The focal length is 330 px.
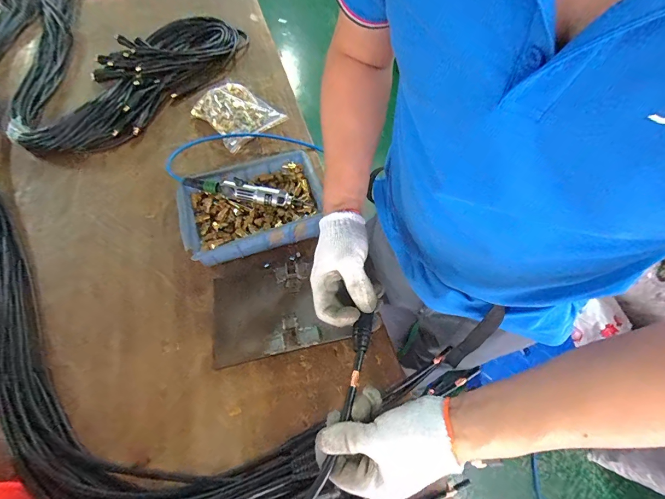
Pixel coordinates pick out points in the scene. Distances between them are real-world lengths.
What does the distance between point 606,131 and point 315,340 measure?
524 mm

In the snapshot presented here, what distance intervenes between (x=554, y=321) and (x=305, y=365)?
408mm

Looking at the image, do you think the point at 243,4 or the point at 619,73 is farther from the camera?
the point at 243,4

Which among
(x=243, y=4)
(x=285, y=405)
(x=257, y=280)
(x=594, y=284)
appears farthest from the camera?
(x=243, y=4)

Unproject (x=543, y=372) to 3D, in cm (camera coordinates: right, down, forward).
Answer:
(20.3, 11.9, 32.0)

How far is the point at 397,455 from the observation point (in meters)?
0.305

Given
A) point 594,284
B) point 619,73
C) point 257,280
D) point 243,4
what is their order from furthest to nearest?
1. point 243,4
2. point 257,280
3. point 594,284
4. point 619,73

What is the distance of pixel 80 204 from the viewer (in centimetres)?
81.6

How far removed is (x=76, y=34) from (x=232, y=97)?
0.807 m

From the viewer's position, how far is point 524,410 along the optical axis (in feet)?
0.965

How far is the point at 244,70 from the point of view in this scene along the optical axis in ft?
3.600

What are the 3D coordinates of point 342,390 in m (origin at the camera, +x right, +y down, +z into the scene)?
(0.017, 0.252, 0.595)

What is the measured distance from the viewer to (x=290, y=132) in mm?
953

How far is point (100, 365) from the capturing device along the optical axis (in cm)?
60.5

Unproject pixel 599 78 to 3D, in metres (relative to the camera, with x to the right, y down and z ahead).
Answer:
(0.148, -0.095, 0.185)

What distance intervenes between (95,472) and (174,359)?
19.3 cm

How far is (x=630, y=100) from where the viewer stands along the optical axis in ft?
0.591

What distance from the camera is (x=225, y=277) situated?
0.709 metres

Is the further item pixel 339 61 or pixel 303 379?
pixel 303 379

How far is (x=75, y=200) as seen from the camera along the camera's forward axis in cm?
82.5

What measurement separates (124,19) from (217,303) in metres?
1.314

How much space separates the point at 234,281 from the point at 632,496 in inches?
59.34

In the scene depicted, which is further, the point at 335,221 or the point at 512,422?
the point at 335,221
